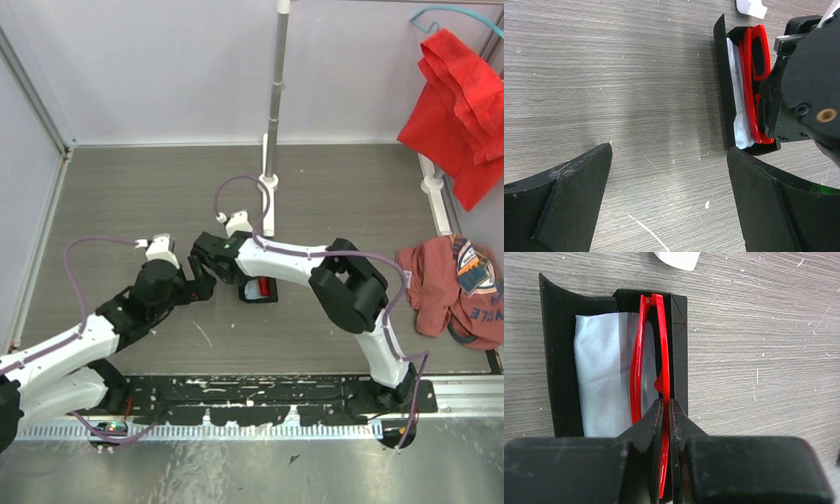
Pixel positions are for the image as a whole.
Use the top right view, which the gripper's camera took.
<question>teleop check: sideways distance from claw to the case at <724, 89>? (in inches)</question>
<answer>right 2.6 inches</answer>
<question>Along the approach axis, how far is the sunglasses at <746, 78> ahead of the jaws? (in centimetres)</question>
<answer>12.4 centimetres</answer>
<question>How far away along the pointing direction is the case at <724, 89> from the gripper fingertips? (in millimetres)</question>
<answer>112 millimetres</answer>
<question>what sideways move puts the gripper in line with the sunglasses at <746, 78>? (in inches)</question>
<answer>right 3.7 inches</answer>
